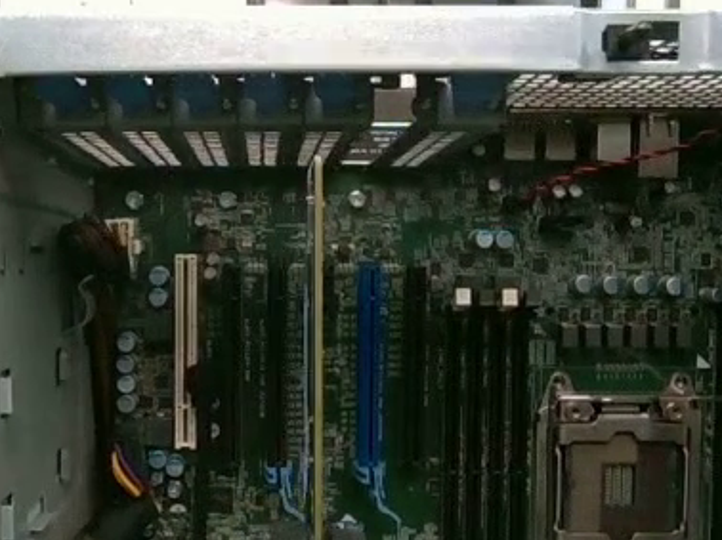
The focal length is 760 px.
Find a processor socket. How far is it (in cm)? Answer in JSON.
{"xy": [617, 456], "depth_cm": 34.0}
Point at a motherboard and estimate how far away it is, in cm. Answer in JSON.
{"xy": [566, 384], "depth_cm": 34.2}
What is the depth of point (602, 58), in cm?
19.0
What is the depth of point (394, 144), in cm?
27.3
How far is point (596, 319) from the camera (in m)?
0.341
